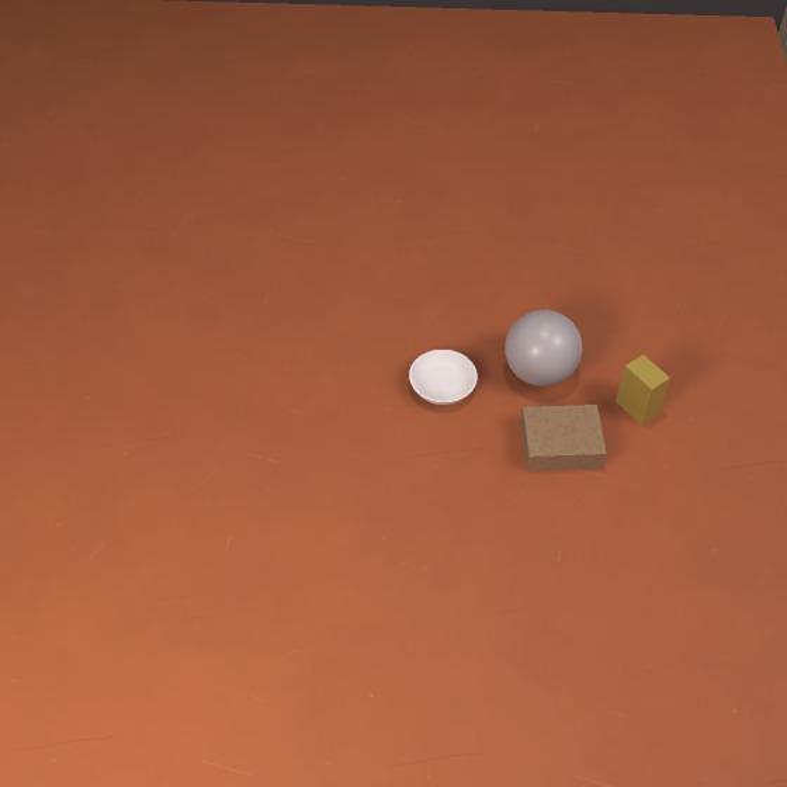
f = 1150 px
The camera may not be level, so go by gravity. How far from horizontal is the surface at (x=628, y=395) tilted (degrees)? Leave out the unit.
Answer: 90
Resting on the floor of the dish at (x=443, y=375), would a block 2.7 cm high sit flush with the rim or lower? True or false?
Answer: false
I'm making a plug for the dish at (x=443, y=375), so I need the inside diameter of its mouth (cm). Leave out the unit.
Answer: 5.7
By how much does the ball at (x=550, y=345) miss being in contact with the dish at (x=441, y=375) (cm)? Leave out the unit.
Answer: 2.8
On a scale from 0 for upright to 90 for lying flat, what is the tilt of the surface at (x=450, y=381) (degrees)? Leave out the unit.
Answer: 90
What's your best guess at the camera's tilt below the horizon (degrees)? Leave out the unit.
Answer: 52
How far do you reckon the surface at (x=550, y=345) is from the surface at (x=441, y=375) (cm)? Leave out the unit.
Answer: 10.7
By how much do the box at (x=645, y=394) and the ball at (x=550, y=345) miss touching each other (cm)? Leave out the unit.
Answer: 3.9
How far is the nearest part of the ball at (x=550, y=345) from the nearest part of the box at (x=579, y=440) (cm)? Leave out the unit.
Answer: 2.3
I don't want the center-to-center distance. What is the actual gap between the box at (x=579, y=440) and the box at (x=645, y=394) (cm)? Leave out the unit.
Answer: 2.9
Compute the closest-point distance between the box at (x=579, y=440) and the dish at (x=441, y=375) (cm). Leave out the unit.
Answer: 4.7
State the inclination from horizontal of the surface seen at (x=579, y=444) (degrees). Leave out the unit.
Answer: 0
